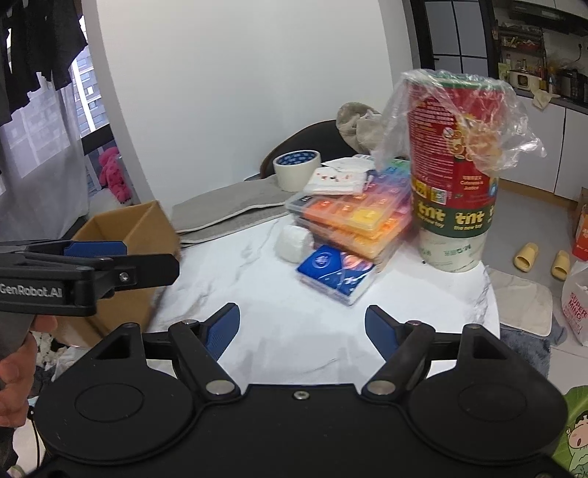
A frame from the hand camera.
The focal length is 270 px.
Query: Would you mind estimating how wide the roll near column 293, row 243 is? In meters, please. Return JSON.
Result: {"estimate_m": 0.045}
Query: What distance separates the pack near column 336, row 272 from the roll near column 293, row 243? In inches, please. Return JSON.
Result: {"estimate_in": 2.6}
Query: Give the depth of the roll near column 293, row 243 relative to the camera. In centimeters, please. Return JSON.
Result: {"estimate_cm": 31.8}
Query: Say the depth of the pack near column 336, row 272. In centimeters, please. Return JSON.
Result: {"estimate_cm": 28.1}
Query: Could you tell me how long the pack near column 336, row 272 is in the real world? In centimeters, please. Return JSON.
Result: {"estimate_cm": 7.4}
